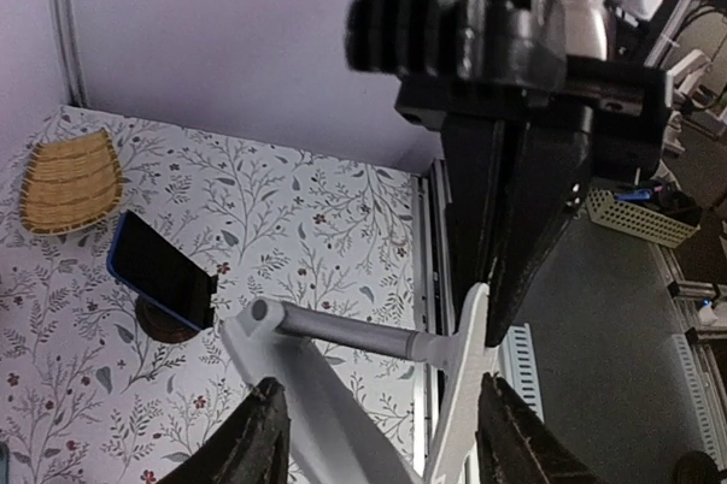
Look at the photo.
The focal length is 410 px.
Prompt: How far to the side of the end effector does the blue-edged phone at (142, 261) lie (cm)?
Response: About 22.8 cm to the left.

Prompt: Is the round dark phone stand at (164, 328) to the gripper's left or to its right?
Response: Confirmed: left.

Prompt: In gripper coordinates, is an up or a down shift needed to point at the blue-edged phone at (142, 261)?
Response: For pointing at the blue-edged phone at (142, 261), the required vertical shift in the gripper's own frame is down.

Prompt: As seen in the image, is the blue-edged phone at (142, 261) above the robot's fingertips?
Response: Yes.

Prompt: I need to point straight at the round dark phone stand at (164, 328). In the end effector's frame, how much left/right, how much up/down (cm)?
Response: The gripper should go 25.2 cm to the left and 23.4 cm down.

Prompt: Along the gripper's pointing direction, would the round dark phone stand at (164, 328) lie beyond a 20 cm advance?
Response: yes

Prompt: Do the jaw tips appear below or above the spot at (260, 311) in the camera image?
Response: The jaw tips appear below the spot at (260, 311) in the camera image.

